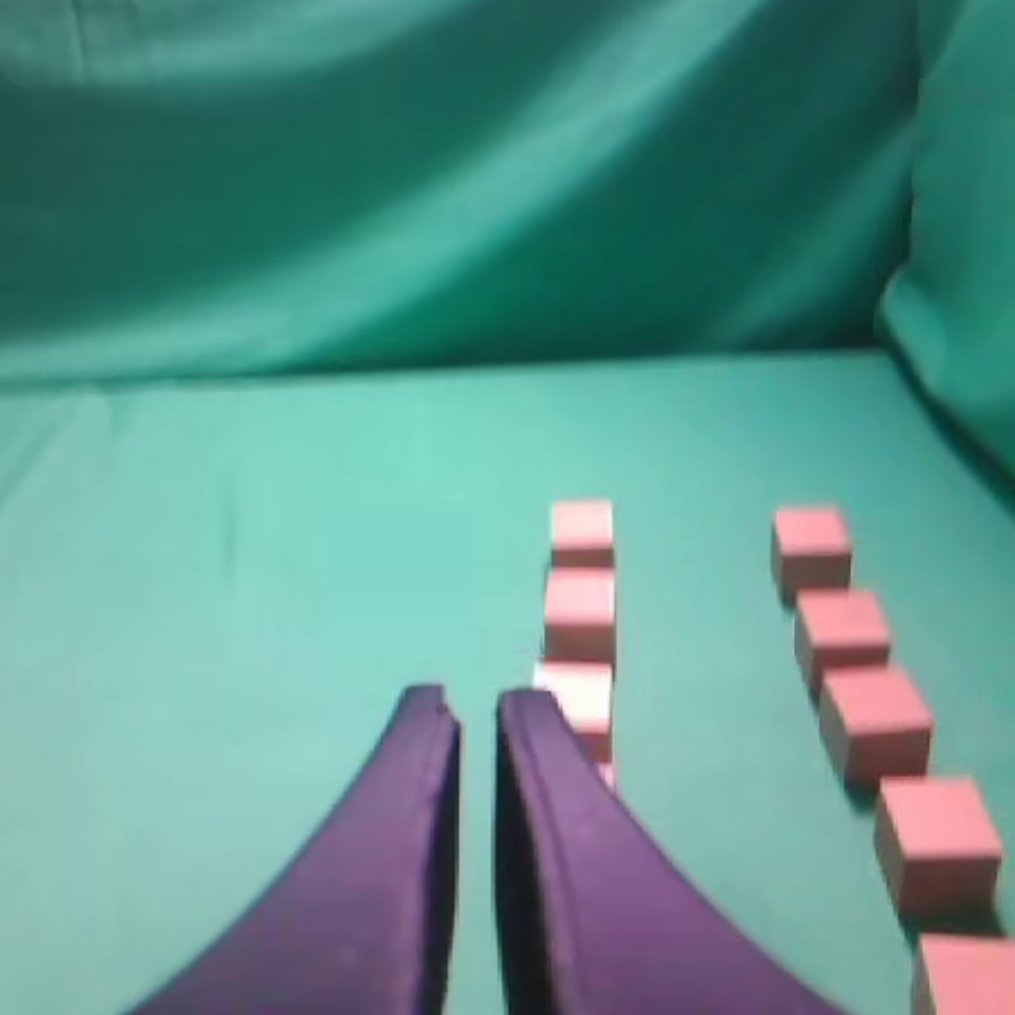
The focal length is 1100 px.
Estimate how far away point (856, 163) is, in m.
0.63
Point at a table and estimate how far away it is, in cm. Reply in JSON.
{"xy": [93, 611], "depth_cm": 51.0}
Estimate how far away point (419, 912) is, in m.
0.08
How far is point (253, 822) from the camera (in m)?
0.40
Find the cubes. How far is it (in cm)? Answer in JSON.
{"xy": [842, 633], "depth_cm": 41.7}
